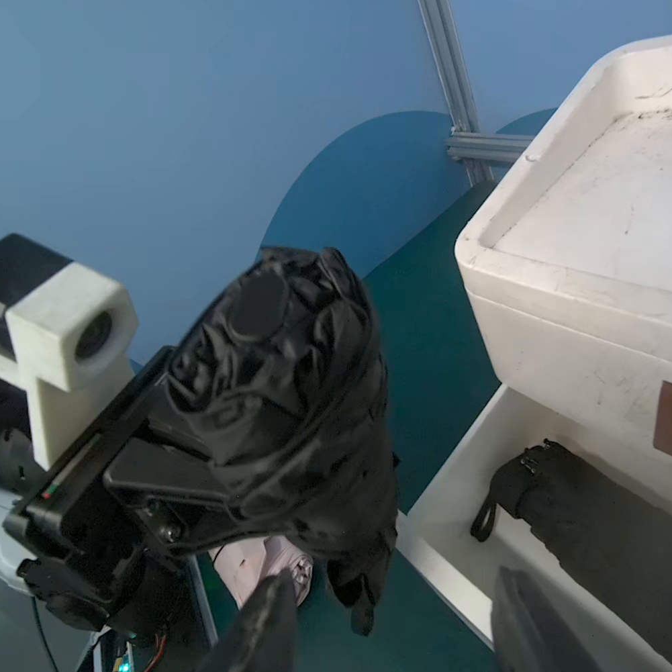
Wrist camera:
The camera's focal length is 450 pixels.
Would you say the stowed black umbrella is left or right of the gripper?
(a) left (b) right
(b) right
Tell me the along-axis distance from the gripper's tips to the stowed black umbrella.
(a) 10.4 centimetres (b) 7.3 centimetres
(a) 10.4 centimetres
